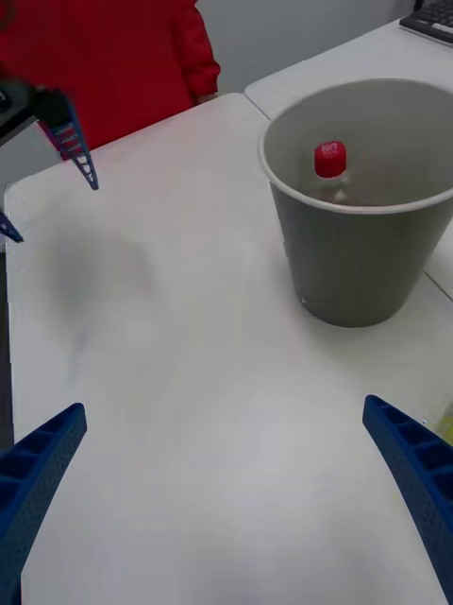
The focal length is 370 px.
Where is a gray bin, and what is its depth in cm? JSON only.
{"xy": [364, 265], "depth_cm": 35.7}
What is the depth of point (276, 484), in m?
0.401
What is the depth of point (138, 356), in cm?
52.5
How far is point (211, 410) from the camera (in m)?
0.462
